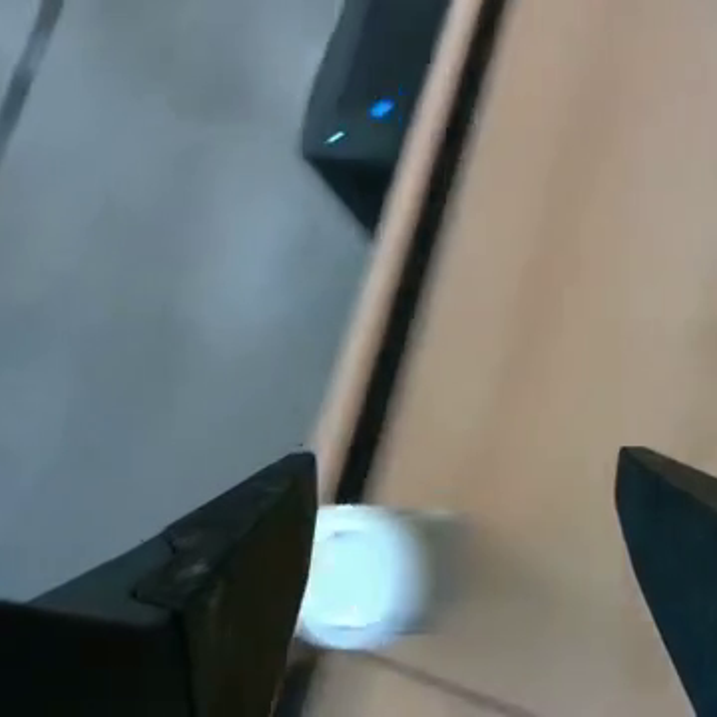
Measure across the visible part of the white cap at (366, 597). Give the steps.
True span ≈ 4.8 cm
Edge pixels: (357, 649), (382, 508)
Apparent span = sqrt((382 - 357)^2 + (649 - 508)^2) = 143 px
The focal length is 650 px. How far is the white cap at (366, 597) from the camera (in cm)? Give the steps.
Depth = focal length * true span / apparent span = 650 * 4.8 / 143 = 21.8 cm
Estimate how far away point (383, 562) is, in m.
0.219
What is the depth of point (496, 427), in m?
0.313
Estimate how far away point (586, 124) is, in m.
0.336
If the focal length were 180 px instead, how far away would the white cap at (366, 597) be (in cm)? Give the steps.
Depth = focal length * true span / apparent span = 180 * 4.8 / 143 = 6.0 cm
